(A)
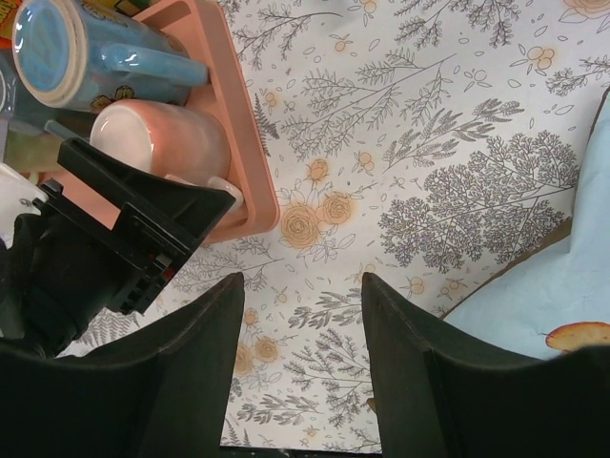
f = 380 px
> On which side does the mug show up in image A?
left
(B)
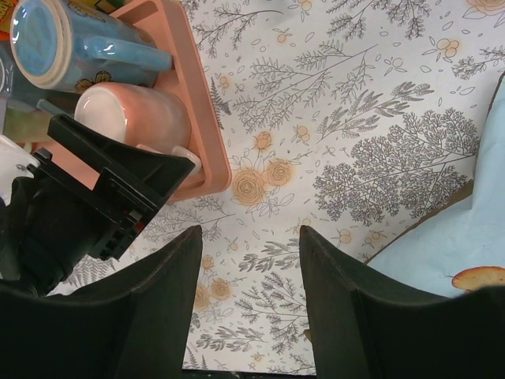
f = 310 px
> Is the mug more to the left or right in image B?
left
